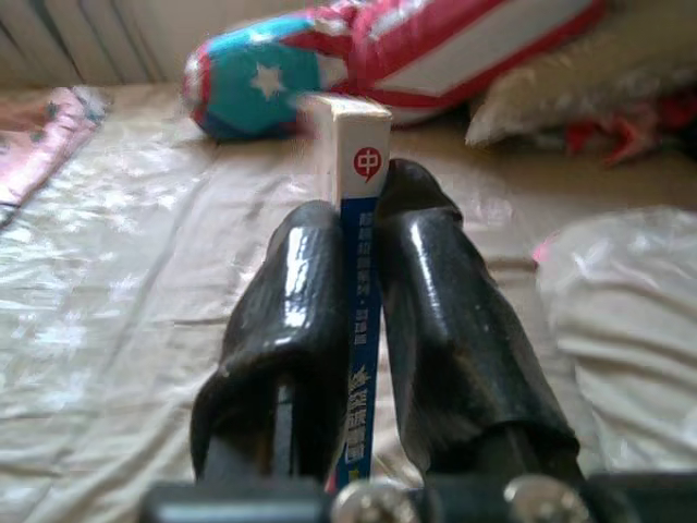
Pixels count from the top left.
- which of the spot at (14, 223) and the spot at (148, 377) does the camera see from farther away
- The spot at (14, 223).
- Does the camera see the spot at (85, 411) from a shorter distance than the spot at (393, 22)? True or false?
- True.
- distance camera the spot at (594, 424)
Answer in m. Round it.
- 0.44 metres.
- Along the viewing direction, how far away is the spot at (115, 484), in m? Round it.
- 0.44 metres.
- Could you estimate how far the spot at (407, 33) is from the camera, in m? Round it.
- 0.78 metres.
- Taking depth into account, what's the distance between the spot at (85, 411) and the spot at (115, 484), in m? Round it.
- 0.11 metres.
